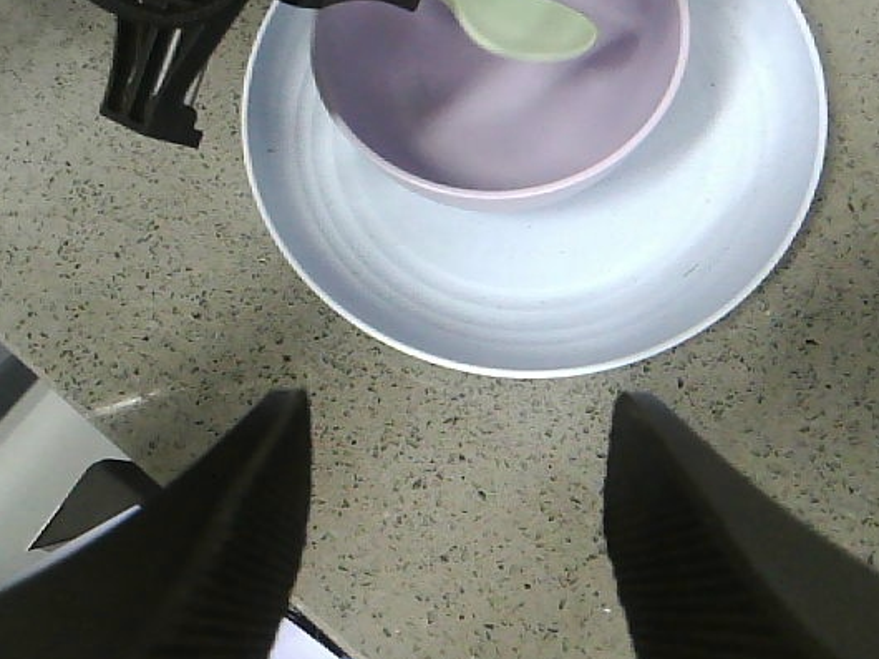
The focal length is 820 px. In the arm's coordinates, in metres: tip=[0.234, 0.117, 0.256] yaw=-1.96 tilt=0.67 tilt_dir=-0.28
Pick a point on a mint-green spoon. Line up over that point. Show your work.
Mint-green spoon: pixel (506, 19)
Going straight down, the gripper lands at: (495, 475)
Error right in the picture ≈ 0.005 m
Error up in the picture ≈ 0.157 m
Picture right, in the arm's axes = (cos(yaw), sin(yaw)) = (cos(-1.96), sin(-1.96)) = (-0.379, -0.925)
Picture up, in the arm's axes = (-sin(yaw), cos(yaw)) = (0.925, -0.379)
Move = error right * picture right + error up * picture up = 0.005 * (-0.379, -0.925) + 0.157 * (0.925, -0.379) = (0.143, -0.064) m
Goal = tip + move = (0.234, 0.117) + (0.143, -0.064) = (0.377, 0.053) m
Distance to move = sqrt(0.143^2 + (-0.064)^2) = 0.157 m
Lined up before the move (within 0.02 m)? 0.157 >= 0.02, so no
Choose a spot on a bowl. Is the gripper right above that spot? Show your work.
Bowl: pixel (481, 130)
Going straight down, the gripper lands at: (495, 475)
Error right in the picture ≈ -0.005 m
Error up in the picture ≈ 0.137 m
Picture right, in the arm's axes = (cos(yaw), sin(yaw)) = (cos(-1.96), sin(-1.96)) = (-0.379, -0.925)
Picture up, in the arm's axes = (-sin(yaw), cos(yaw)) = (0.925, -0.379)
Move = error right * picture right + error up * picture up = -0.005 * (-0.379, -0.925) + 0.137 * (0.925, -0.379) = (0.129, -0.047) m
Goal = tip + move = (0.234, 0.117) + (0.129, -0.047) = (0.363, 0.070) m
Distance to move = sqrt(0.129^2 + (-0.047)^2) = 0.137 m
Lined up (within 0.02 m)? 0.137 >= 0.02, so no
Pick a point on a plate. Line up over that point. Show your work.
Plate: pixel (584, 284)
Going straight down, the gripper lands at: (495, 475)
Error right in the picture ≈ 0.034 m
Error up in the picture ≈ 0.071 m
Picture right, in the arm's axes = (cos(yaw), sin(yaw)) = (cos(-1.96), sin(-1.96)) = (-0.379, -0.925)
Picture up, in the arm's axes = (-sin(yaw), cos(yaw)) = (0.925, -0.379)
Move = error right * picture right + error up * picture up = 0.034 * (-0.379, -0.925) + 0.071 * (0.925, -0.379) = (0.053, -0.058) m
Goal = tip + move = (0.234, 0.117) + (0.053, -0.058) = (0.287, 0.059) m
Distance to move = sqrt(0.053^2 + (-0.058)^2) = 0.079 m
Lined up before the move (within 0.02 m)? 0.079 >= 0.02, so no
